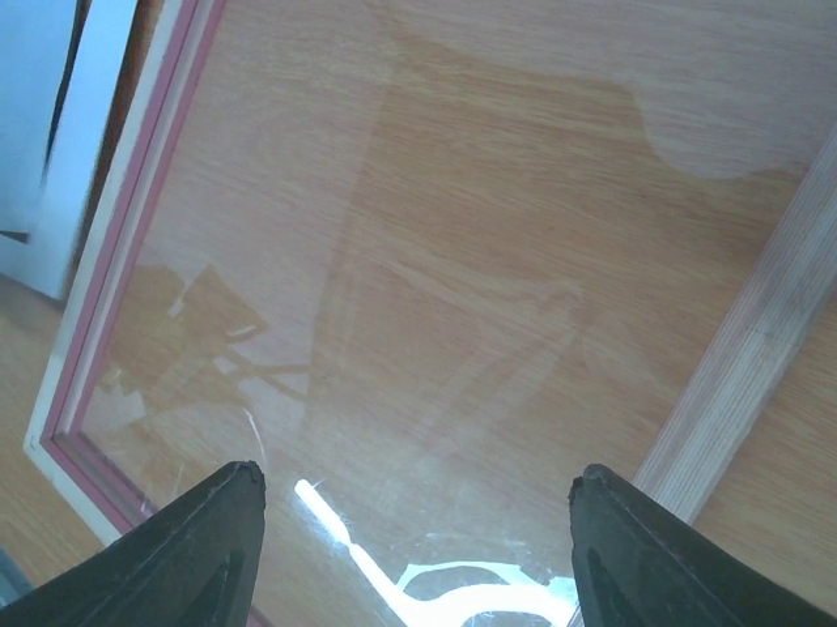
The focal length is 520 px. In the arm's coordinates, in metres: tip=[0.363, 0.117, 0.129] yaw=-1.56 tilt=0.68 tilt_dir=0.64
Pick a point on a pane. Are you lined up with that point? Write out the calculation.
Pane: at (497, 261)
Where the gripper would land, going straight down: (548, 417)
Gap right in the picture ≈ -0.019 m
Gap up in the picture ≈ 0.062 m
Picture right, in the arm's axes = (cos(yaw), sin(yaw)) = (cos(-1.56), sin(-1.56)) = (0.011, -1.000)
Picture up, in the arm's axes = (-sin(yaw), cos(yaw)) = (1.000, 0.011)
Move = gap right · picture right + gap up · picture up = -0.019 · (0.011, -1.000) + 0.062 · (1.000, 0.011) = (0.062, 0.020) m
Target = tip + move = (0.363, 0.117) + (0.062, 0.020) = (0.425, 0.137) m
Distance to move = √(0.062² + 0.020²) = 0.065 m
Lined up (within 0.02 m)? 0.065 ≥ 0.02, so no
